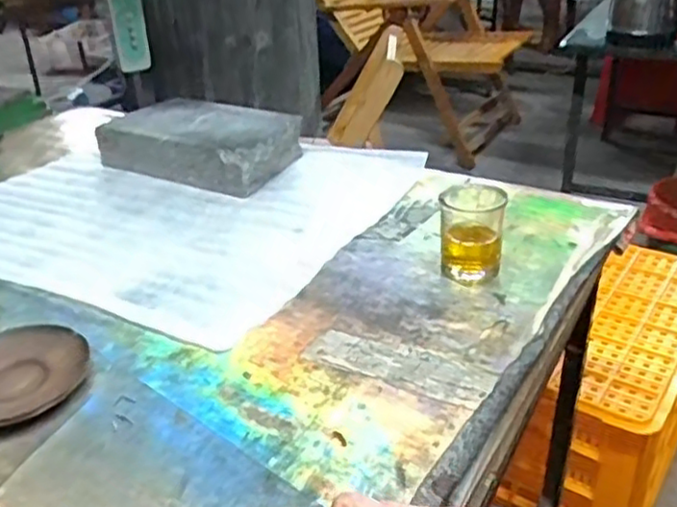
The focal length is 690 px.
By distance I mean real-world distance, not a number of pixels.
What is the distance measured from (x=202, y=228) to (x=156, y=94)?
1.241 metres

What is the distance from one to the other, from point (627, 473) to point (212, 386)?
683 millimetres

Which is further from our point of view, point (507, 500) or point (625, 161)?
point (625, 161)

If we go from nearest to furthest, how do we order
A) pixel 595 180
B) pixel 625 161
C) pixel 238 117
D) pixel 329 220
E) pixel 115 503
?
pixel 115 503 < pixel 329 220 < pixel 238 117 < pixel 595 180 < pixel 625 161

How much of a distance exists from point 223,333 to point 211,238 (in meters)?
0.172

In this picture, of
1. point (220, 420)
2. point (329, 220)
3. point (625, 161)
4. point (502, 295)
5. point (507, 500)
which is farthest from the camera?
point (625, 161)

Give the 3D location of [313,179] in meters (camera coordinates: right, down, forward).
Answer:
(-0.030, -0.092, 0.857)

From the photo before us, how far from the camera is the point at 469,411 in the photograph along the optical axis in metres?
0.499

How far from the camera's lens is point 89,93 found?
2.525 meters

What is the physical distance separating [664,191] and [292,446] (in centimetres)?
143.2

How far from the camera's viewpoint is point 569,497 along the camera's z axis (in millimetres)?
1012

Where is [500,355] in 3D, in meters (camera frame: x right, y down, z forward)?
(0.130, 0.082, 0.554)

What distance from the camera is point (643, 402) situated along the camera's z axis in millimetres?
922

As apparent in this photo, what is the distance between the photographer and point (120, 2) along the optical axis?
1.368m

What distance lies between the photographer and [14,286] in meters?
0.679

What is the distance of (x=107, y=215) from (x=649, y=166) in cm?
213.1

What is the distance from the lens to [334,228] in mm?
757

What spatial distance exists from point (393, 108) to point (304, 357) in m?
2.051

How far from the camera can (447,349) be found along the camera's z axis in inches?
22.34

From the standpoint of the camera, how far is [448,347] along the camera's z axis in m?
0.569

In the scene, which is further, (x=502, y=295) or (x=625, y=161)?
(x=625, y=161)

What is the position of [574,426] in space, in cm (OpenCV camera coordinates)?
(32.3, 23.8, 94.9)

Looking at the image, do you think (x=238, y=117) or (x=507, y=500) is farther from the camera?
(x=507, y=500)
